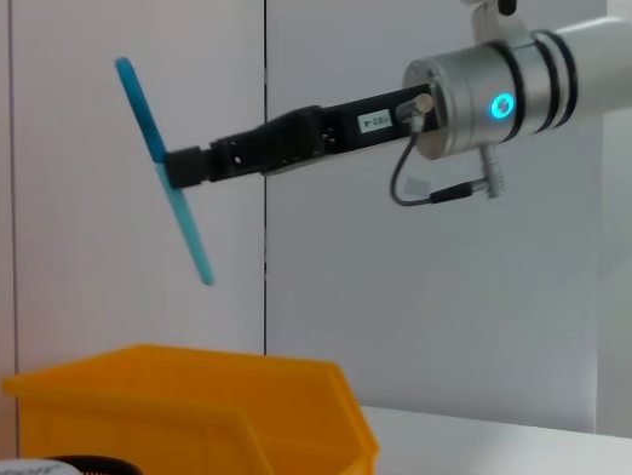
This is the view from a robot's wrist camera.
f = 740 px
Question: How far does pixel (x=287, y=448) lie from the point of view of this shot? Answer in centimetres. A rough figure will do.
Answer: 55

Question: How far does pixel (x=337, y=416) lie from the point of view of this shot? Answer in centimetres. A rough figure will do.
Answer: 53

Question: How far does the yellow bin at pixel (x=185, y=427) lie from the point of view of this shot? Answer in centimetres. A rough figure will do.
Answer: 44

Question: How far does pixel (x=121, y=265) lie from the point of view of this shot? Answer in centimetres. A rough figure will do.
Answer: 68

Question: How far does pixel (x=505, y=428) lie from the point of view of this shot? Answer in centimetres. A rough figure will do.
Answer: 79

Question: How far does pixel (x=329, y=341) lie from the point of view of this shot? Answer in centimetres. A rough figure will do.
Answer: 91

